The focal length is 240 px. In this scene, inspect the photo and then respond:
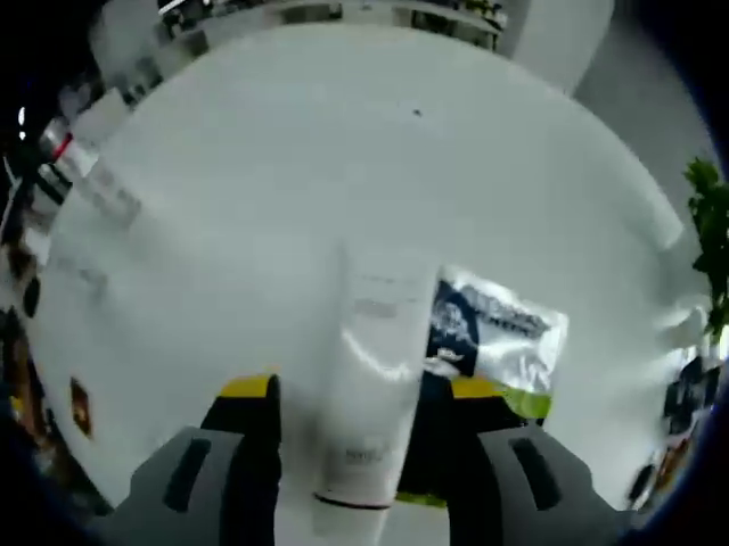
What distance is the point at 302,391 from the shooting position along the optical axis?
0.422 feet

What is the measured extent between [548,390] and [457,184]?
18.4 cm

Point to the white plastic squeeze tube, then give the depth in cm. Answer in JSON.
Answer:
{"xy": [370, 387], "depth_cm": 13.1}

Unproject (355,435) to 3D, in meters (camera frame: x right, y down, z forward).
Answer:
(-0.003, 0.096, 0.120)

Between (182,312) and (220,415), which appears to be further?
(182,312)

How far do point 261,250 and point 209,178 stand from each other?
10.9cm

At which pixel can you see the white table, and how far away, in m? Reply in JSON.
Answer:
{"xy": [285, 171], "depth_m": 0.185}

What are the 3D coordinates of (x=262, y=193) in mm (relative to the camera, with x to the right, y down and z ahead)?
(-80, -64, 177)

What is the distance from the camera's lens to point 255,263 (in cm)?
15.6

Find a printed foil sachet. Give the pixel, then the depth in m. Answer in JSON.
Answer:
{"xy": [501, 336], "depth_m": 0.141}

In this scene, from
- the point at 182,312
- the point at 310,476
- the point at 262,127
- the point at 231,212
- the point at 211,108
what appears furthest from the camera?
the point at 211,108

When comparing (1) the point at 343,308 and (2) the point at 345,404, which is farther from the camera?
(1) the point at 343,308

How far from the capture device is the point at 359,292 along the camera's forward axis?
15.0cm

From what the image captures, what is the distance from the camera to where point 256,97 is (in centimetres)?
23.8

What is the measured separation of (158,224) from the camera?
6.58 inches

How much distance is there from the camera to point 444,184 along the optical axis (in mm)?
184

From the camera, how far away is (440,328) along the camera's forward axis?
14.3 centimetres

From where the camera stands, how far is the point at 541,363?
5.24 inches

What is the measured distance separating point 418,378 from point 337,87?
328 mm

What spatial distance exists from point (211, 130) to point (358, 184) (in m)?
0.212
